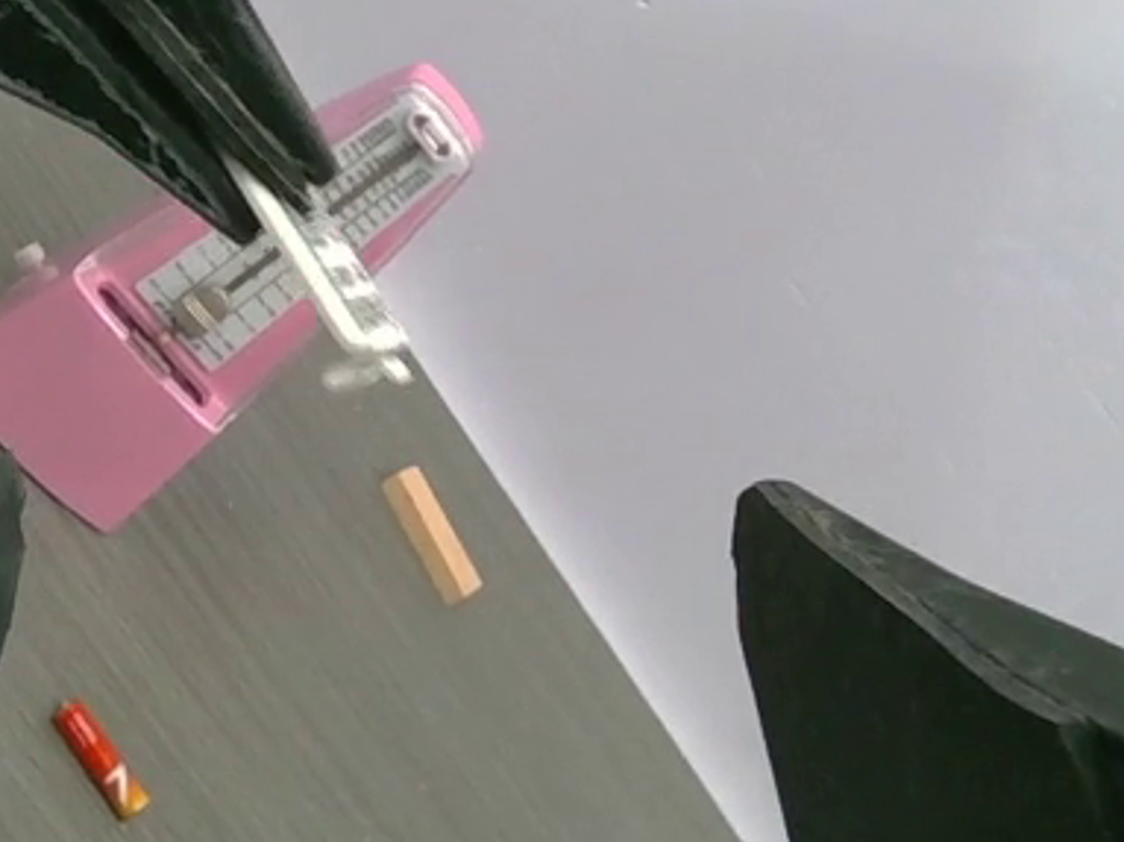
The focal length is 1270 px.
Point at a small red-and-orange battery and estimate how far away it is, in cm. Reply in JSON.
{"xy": [98, 755], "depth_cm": 41.7}
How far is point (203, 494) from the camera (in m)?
0.554
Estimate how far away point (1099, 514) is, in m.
0.744
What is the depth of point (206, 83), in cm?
16.0
